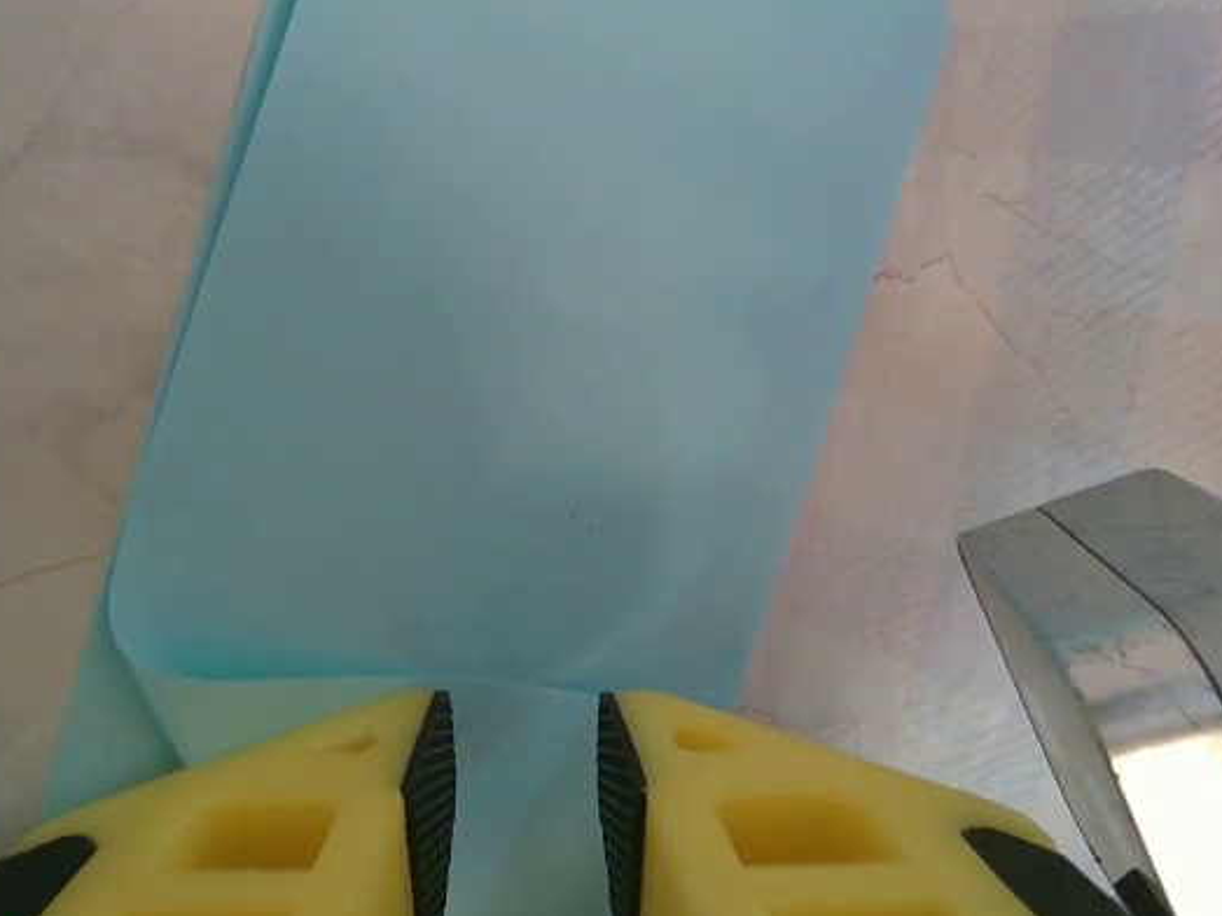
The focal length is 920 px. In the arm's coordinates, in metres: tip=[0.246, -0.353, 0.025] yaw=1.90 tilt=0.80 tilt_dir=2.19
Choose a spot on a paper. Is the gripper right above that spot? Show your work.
Paper: at (552, 295)
Where the gripper would land: (476, 710)
Offset right in the image: about 0.010 m
Offset up in the image: about 0.044 m
Image right, in the arm's axes = (cos(yaw), sin(yaw)) = (cos(1.90), sin(1.90)) = (-0.323, 0.946)
Image up, in the arm's axes = (-sin(yaw), cos(yaw)) = (-0.946, -0.323)
Move = offset right * image right + offset up * image up = 0.010 * (-0.323, 0.946) + 0.044 * (-0.946, -0.323) = (-0.045, -0.005) m
Target = tip + move = (0.246, -0.353) + (-0.045, -0.005) = (0.201, -0.358) m
Distance to move = sqrt((-0.045)^2 + (-0.005)^2) = 0.045 m
Lined up (within 0.02 m)? 0.045 >= 0.02, so no
